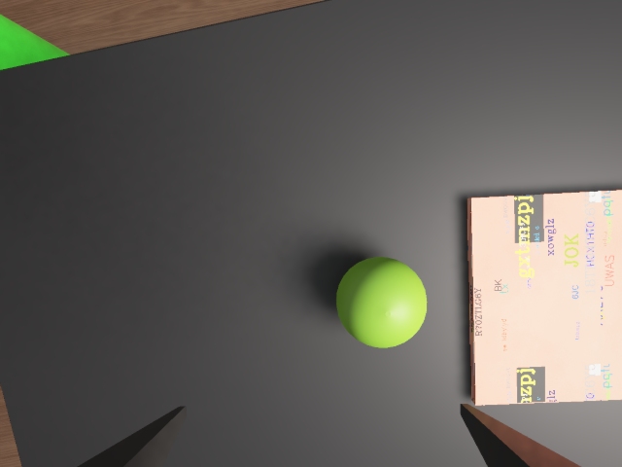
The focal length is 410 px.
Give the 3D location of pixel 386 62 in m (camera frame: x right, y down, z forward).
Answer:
(0.054, -0.122, 0.292)

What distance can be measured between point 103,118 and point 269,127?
12.2cm

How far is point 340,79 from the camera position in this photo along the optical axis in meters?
0.293

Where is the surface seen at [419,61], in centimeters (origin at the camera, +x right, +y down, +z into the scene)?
(7.7, -12.2, 29.1)

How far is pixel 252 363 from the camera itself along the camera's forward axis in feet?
1.024

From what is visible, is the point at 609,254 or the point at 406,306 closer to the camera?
the point at 406,306

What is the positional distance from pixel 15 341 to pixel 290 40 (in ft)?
1.012

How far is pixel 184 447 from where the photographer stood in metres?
0.319

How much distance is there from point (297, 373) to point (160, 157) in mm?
192

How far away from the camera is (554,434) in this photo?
31.1 cm

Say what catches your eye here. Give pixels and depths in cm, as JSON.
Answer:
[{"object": "ball", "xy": [381, 302], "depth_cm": 24.6}]

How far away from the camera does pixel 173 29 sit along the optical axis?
2.932 feet

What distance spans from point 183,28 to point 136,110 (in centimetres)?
71.0

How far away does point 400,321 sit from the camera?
9.73 inches

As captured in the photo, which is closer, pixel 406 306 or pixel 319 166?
pixel 406 306

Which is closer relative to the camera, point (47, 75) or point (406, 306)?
point (406, 306)

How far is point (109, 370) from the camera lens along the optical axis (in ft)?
1.035

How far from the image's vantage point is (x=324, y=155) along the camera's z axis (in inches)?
11.73
